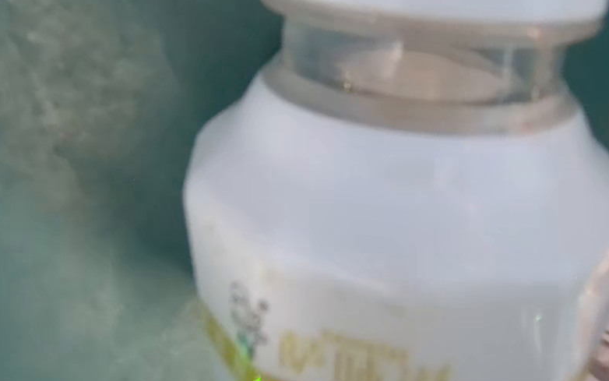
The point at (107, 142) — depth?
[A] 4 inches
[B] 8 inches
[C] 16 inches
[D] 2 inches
A
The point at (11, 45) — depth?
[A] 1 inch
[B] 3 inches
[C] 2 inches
B
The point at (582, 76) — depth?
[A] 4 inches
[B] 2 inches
A
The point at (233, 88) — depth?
4 inches
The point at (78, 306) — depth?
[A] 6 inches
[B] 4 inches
B
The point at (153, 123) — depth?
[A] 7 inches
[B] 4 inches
B
